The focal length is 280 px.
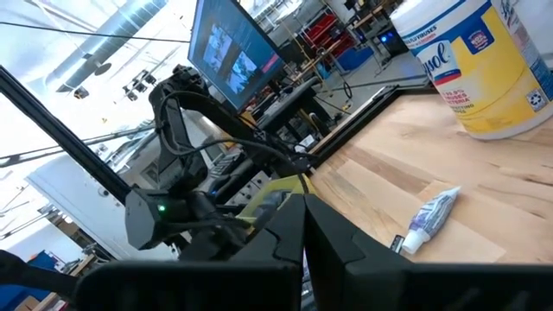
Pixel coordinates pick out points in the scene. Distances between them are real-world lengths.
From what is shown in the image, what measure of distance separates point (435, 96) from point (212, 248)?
552mm

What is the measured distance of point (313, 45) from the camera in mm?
5438

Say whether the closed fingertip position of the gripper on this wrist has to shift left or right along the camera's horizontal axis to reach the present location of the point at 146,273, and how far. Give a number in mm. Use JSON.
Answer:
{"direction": "left", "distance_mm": 26}

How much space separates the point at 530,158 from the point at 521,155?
12 millimetres

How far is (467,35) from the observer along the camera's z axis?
310mm

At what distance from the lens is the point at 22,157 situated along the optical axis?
11.105ft

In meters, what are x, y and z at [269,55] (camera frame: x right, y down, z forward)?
(-0.028, -0.395, 1.085)

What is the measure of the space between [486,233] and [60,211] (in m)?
4.380

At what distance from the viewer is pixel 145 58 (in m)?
4.374

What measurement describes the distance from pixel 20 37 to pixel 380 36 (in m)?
5.385

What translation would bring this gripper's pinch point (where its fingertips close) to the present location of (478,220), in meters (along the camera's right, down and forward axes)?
(0.204, 0.049, 0.186)

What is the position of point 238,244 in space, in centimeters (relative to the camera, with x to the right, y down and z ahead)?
(-5.0, 11.5, 36.6)

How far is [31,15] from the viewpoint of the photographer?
277.4 centimetres

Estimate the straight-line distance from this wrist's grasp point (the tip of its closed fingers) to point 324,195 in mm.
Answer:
506

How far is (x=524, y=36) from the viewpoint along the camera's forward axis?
31.5 centimetres

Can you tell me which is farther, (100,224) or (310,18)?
(310,18)

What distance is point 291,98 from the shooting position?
1.312 m

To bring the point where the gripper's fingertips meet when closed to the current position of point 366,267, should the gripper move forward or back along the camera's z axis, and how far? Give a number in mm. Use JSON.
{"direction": "back", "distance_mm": 54}

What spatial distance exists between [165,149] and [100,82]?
453.0 centimetres

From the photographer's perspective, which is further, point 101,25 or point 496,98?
point 101,25

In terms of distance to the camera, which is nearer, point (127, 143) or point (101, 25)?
point (101, 25)

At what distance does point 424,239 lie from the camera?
314 mm

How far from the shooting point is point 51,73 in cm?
339.8

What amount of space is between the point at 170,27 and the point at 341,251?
498.4 centimetres

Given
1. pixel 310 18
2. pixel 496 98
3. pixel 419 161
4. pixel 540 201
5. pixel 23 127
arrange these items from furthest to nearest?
pixel 310 18, pixel 23 127, pixel 419 161, pixel 496 98, pixel 540 201

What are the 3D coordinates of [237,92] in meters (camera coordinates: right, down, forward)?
(-0.192, -0.321, 1.373)

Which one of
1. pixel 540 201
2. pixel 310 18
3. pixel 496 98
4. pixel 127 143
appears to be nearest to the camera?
pixel 540 201
